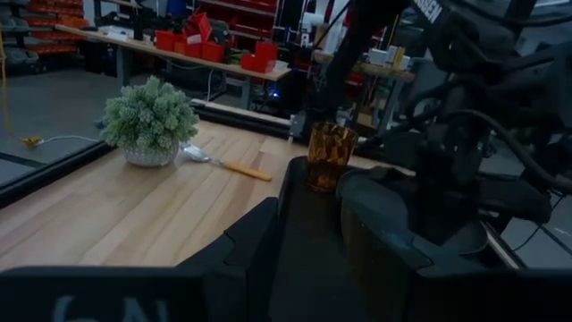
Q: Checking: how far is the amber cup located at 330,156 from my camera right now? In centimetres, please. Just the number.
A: 52.2
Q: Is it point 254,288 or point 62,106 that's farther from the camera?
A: point 62,106
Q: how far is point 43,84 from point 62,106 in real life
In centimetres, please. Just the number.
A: 88.3
